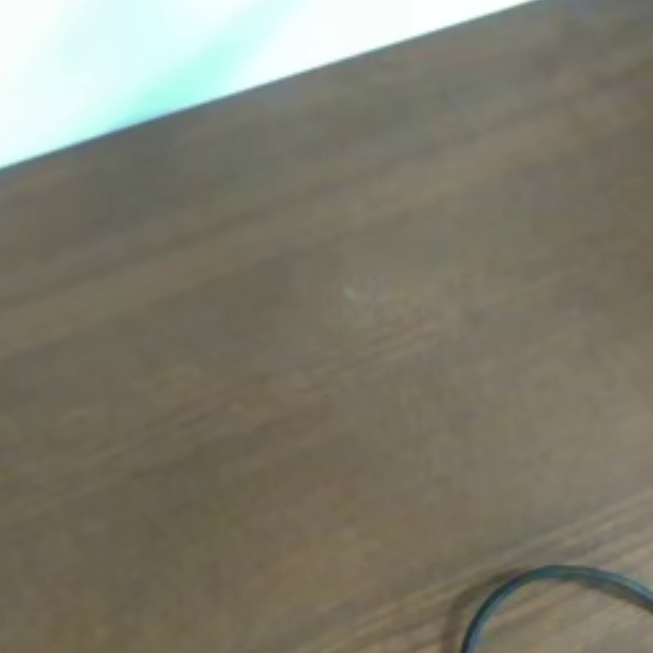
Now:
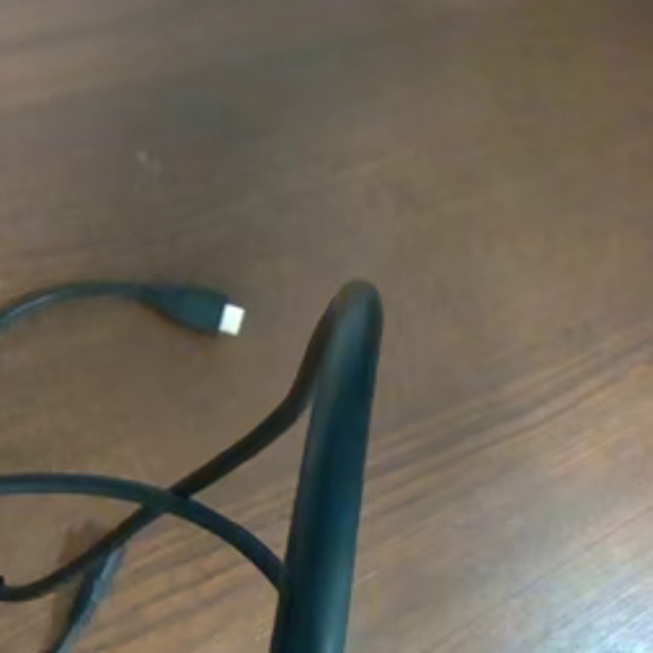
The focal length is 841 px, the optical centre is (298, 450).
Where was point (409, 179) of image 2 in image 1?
[595, 282]
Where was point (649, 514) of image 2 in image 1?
out of view
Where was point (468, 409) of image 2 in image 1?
out of view
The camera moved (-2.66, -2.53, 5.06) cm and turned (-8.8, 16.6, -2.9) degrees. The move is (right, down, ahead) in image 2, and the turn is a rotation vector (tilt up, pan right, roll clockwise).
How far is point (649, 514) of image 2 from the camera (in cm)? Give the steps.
Same point in image 1: out of view, so can't triangulate
Depth by eye ≈ 48.1 cm
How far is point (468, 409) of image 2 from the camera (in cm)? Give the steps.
Same point in image 1: out of view, so can't triangulate
Depth by eye ≈ 46.3 cm
